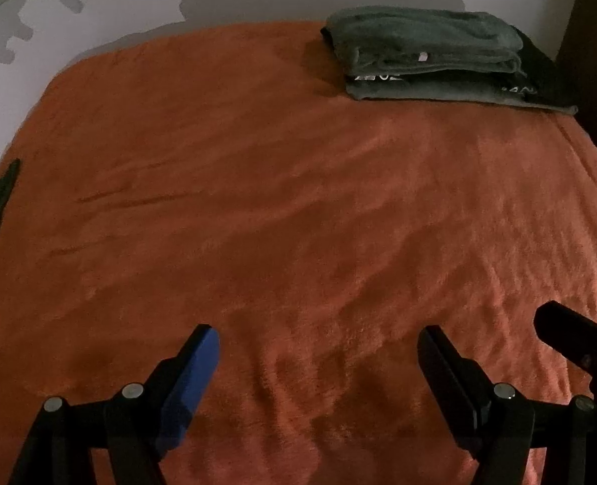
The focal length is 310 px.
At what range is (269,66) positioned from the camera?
1.790 feet

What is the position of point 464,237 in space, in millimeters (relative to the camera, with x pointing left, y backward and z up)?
(-194, -326, 6)

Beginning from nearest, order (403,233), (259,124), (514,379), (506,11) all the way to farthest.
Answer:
(514,379) < (403,233) < (259,124) < (506,11)

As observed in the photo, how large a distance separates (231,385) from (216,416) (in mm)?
35

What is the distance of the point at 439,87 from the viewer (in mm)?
441

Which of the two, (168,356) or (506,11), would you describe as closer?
(168,356)

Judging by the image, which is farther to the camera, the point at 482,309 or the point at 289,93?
the point at 289,93

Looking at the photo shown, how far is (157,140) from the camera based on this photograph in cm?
45.0

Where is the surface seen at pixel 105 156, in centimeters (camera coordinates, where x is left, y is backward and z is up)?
(33.9, -44.8, 14.8)

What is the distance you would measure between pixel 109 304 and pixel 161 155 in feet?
0.778

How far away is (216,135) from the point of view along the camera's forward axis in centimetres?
44.1

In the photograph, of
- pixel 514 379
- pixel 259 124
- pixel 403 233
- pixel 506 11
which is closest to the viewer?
pixel 514 379

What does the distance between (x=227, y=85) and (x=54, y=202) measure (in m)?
0.382

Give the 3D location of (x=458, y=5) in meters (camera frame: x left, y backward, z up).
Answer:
(-0.520, -0.698, 0.802)

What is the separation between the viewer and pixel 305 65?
1.775 ft

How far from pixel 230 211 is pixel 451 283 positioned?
266 mm

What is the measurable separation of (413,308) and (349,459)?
160mm

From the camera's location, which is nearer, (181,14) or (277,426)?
(277,426)

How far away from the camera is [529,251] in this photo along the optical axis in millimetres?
307

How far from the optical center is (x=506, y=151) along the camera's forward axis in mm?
389

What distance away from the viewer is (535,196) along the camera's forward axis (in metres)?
0.345

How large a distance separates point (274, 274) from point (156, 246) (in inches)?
6.01

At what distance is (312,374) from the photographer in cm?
26.6
